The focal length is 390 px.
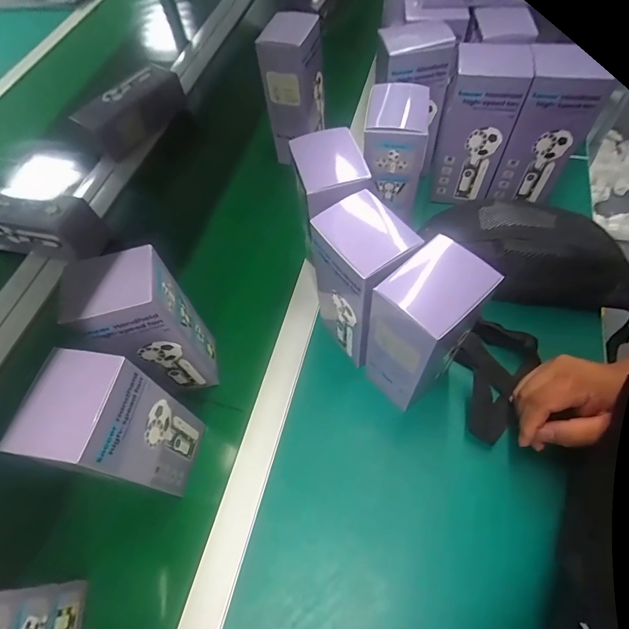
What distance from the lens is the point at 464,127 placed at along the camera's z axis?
1.586ft

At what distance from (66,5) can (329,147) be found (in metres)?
1.18

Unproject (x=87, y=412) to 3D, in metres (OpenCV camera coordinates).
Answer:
(-0.164, 0.071, 0.284)

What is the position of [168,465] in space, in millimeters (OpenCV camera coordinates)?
(-144, 148, 385)

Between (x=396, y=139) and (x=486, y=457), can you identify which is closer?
(x=396, y=139)

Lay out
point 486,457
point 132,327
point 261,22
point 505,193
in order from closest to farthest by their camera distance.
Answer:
point 132,327, point 486,457, point 505,193, point 261,22

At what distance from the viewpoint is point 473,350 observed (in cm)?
45.4

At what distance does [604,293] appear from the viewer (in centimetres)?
46.8

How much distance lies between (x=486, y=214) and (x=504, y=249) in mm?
67

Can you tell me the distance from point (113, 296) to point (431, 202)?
469 millimetres

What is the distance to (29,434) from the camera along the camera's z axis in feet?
0.91

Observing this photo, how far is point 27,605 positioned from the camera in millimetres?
320

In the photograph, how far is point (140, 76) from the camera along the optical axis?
2.372ft

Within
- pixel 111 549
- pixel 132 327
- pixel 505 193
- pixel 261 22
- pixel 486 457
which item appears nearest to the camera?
pixel 132 327

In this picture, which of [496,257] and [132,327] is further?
[496,257]

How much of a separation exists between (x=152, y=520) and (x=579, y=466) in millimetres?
511

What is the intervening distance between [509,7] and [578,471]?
1.776ft

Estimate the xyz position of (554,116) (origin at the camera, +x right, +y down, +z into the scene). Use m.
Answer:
(0.278, -0.229, 0.453)

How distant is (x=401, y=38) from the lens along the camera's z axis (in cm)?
50.4

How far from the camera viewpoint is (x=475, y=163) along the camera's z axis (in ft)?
1.72

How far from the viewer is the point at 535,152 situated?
1.631 feet

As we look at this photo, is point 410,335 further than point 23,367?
No

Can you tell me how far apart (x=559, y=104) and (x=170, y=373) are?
52.8 cm
